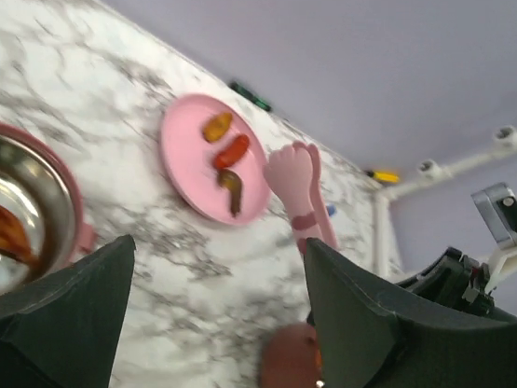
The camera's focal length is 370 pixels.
The lateral shift required before the jaws line up with the pink plate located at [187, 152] is 5.8 centimetres left.
Counting only the direction the gripper points, the pink plate is ahead of the jaw tips by 29.0 centimetres.
